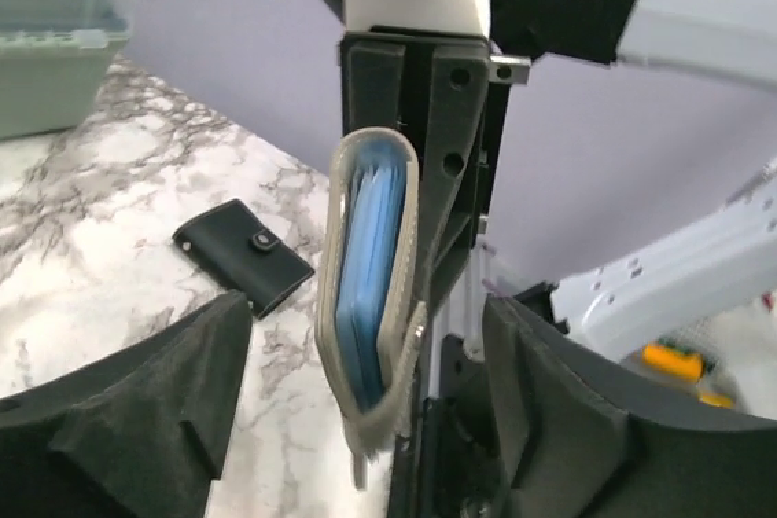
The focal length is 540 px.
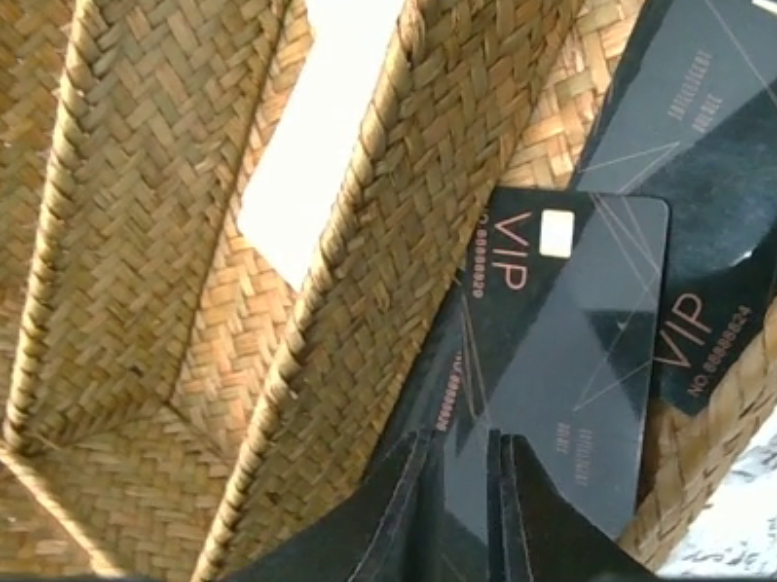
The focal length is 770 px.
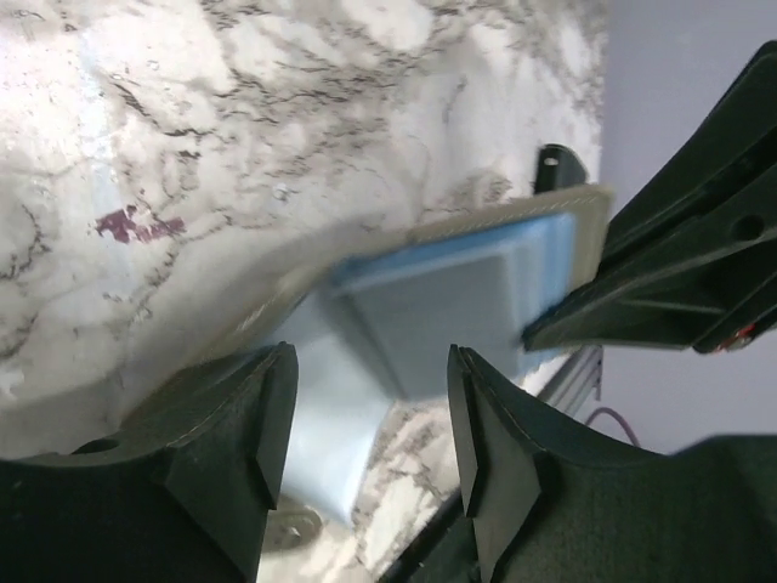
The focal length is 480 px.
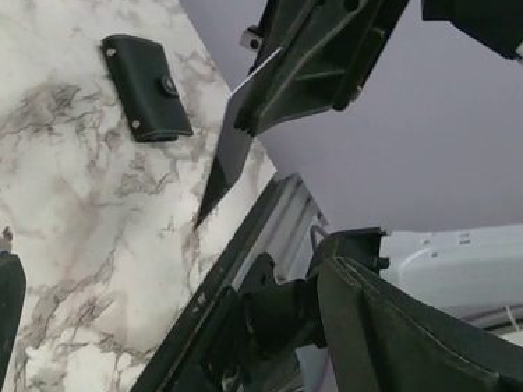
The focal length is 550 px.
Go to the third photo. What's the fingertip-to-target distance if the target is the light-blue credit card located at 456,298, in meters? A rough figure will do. 0.03
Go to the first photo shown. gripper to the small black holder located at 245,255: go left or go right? left
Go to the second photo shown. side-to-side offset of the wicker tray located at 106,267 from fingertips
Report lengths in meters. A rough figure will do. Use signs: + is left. 0.11
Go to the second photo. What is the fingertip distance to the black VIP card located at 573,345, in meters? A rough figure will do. 0.05
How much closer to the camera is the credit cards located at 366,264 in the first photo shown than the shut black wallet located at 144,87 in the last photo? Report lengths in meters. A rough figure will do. 0.38
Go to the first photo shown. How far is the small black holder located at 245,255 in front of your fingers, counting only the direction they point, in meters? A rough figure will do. 0.21
